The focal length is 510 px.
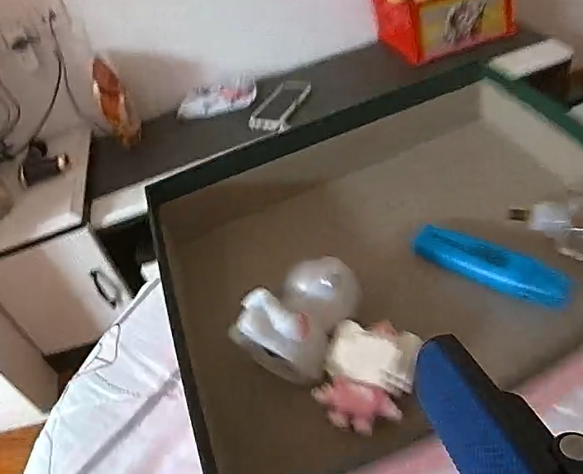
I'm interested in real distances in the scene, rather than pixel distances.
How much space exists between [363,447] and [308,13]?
3.818 ft

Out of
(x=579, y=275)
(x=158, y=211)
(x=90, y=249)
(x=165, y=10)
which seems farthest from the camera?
(x=165, y=10)

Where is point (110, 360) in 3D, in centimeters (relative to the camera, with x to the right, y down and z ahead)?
(-11.3, 8.1, 30.5)

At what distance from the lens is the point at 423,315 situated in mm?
282

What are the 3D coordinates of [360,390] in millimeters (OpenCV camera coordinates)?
(35, 73, 234)

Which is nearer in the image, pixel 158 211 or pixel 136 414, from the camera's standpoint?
pixel 136 414

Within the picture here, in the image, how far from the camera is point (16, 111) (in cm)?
110.8

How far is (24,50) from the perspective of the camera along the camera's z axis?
1026 mm

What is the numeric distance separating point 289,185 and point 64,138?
99.6cm

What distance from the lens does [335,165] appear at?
0.375 meters

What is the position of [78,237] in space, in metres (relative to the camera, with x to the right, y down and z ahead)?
(-0.421, 0.006, 0.953)

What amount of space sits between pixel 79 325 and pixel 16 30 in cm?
72.4

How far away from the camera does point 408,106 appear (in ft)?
1.208

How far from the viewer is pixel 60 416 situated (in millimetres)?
279

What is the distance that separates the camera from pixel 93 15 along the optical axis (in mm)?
1036

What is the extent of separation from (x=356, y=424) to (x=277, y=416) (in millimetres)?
42

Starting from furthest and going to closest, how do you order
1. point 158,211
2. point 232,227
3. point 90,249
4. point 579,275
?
point 90,249, point 232,227, point 158,211, point 579,275

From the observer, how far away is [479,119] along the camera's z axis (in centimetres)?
39.5

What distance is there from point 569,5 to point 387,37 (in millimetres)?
756

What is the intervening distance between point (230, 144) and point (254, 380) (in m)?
0.850

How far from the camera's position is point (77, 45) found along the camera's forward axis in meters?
1.066

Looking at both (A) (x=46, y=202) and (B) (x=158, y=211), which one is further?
(A) (x=46, y=202)
